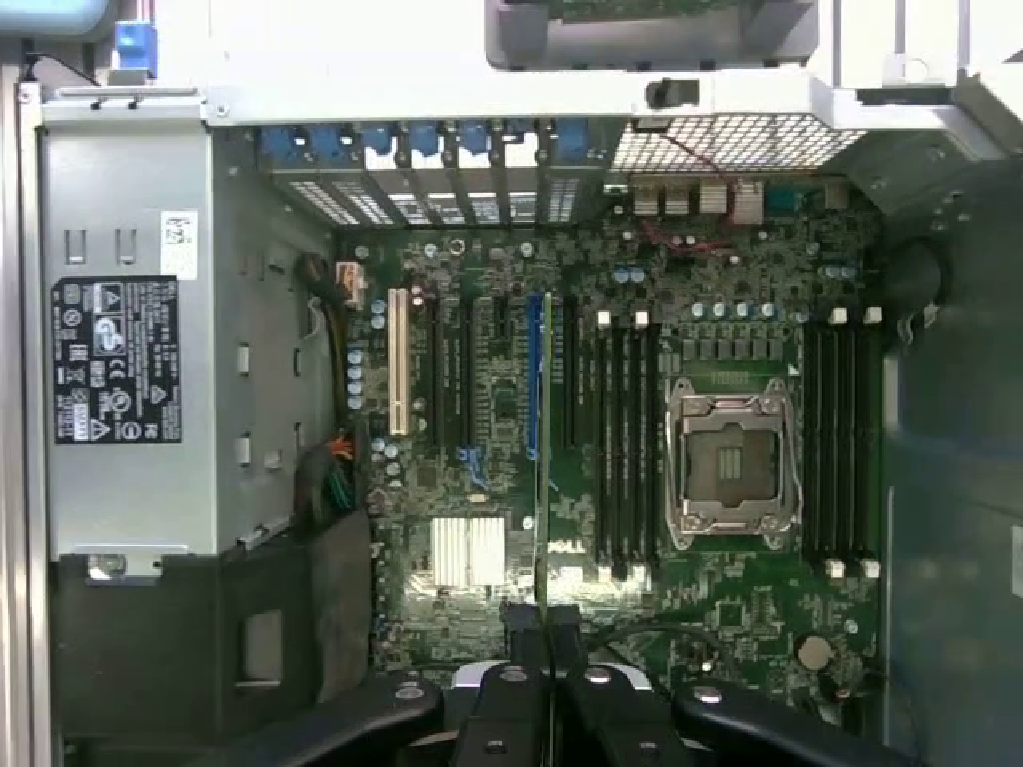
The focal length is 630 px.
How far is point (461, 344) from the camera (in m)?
0.382
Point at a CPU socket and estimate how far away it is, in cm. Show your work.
Position in the image: (729, 443)
Edge pixels: (733, 393), (733, 534)
Apparent size = 534 - 393 = 141 px
Physical size ~ 8.5 cm
Depth = focal length * physical size / apparent size = 630 * 8.5 / 141 = 38.0 cm
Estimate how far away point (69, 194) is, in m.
0.241
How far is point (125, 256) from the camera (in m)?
0.241
